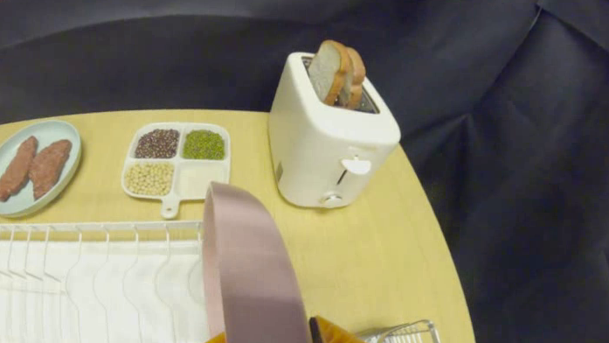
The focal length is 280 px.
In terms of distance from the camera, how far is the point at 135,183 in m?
0.364

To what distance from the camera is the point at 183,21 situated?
1.342 feet

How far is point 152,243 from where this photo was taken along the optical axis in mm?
298

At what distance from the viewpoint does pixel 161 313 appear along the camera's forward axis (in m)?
0.245

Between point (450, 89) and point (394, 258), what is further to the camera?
point (450, 89)

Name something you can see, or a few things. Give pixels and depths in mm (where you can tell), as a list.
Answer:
- pink plate (260,302)
- toaster (327,144): 322 mm
- white dish rack (68,302): 207 mm

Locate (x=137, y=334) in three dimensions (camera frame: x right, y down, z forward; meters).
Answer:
(-0.183, 0.198, 0.216)

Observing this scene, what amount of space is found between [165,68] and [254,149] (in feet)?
0.885

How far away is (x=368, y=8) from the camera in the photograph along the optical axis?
481 mm

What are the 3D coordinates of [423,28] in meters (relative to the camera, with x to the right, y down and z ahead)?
(0.282, -0.401, 0.538)

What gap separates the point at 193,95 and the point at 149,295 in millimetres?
463

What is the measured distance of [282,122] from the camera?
41.1 centimetres

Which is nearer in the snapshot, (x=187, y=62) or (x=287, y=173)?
(x=287, y=173)

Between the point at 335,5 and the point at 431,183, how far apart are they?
0.755 metres

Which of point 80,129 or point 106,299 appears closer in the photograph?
point 106,299

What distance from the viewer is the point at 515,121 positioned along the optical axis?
24.35 inches

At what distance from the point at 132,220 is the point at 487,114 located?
93.4 cm

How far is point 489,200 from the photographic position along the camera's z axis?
711 mm
